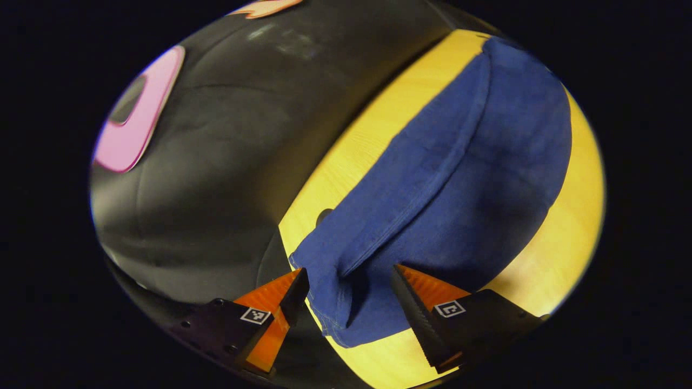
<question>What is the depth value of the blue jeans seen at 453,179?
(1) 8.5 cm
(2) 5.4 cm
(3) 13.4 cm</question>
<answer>3</answer>
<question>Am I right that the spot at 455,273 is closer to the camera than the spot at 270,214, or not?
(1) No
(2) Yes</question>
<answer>2</answer>
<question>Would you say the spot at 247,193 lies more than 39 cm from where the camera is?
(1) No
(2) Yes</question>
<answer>1</answer>
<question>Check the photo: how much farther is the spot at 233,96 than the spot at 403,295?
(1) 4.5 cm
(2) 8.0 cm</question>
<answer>2</answer>
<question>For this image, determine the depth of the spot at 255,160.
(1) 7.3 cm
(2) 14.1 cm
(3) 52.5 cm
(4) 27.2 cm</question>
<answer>4</answer>
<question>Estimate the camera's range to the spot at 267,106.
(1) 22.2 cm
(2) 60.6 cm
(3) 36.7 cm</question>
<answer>1</answer>
